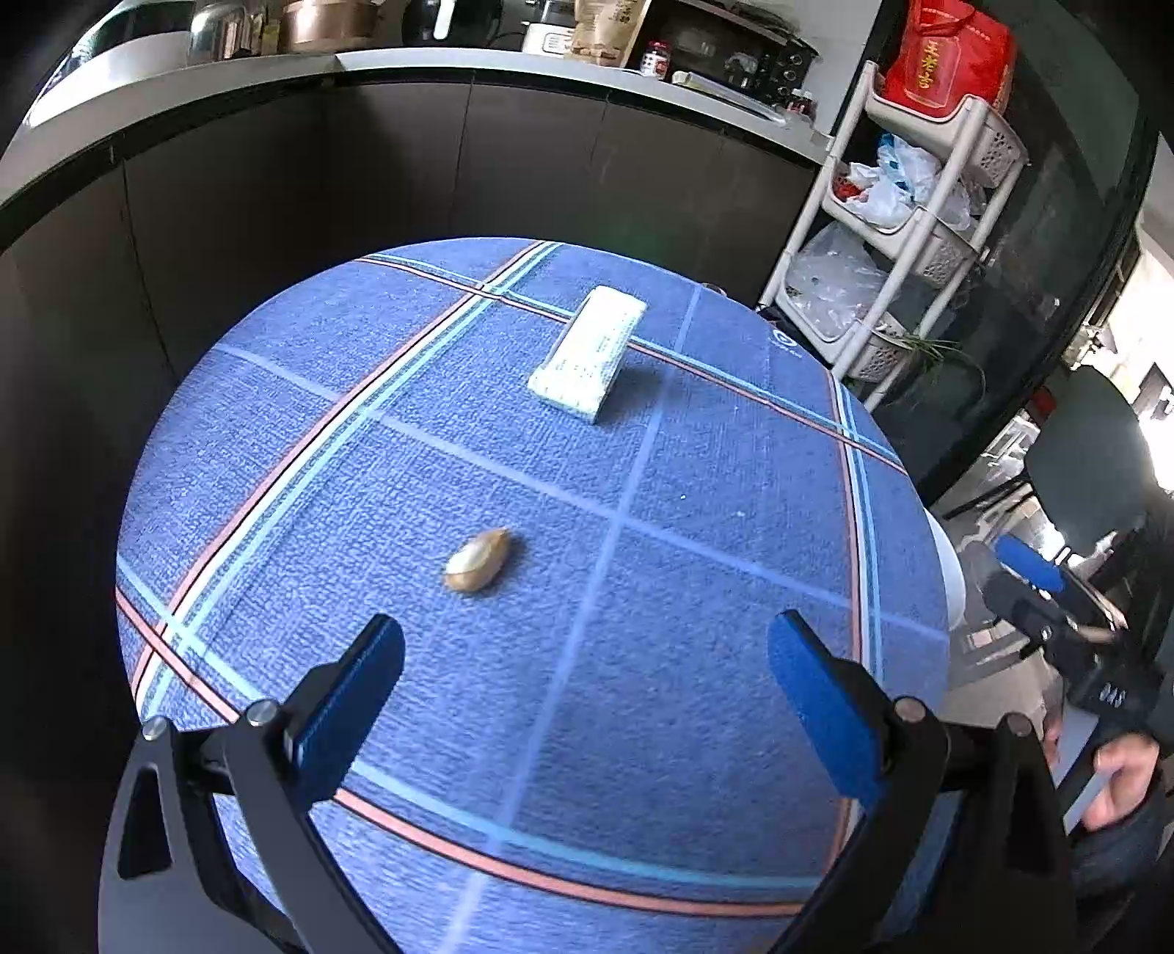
Teleop here, how wide is the small brown scrap so I can set the jaws, in centimeters? Format: JSON -> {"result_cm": 1.9}
Let me know the depth of the blue tablecloth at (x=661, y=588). Answer in centimeters. Format: JSON -> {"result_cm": 20.3}
Before the grasp: does the white packet fit within a 9 centimeters grip aperture? Format: JSON -> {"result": true}
What's the range from the camera to the small brown scrap, in centimeters? Format: JSON -> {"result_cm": 17.5}
